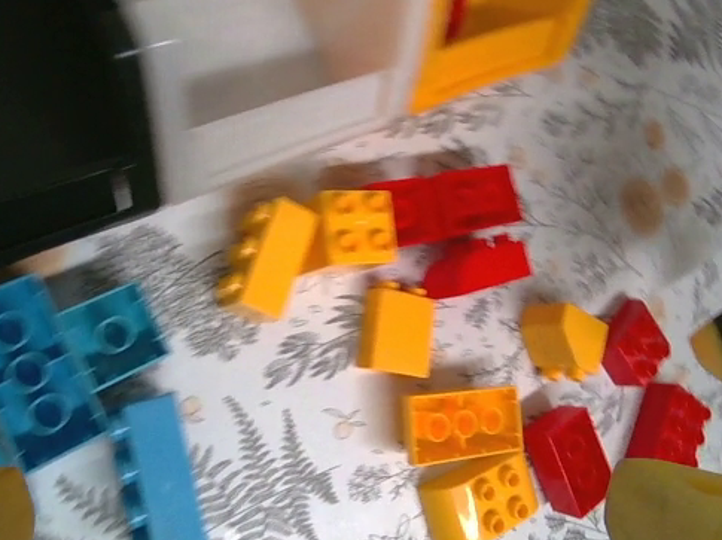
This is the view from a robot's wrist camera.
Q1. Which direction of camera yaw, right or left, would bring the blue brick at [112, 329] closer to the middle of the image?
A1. left

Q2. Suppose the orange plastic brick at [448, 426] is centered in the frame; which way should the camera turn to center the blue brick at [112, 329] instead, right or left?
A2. left

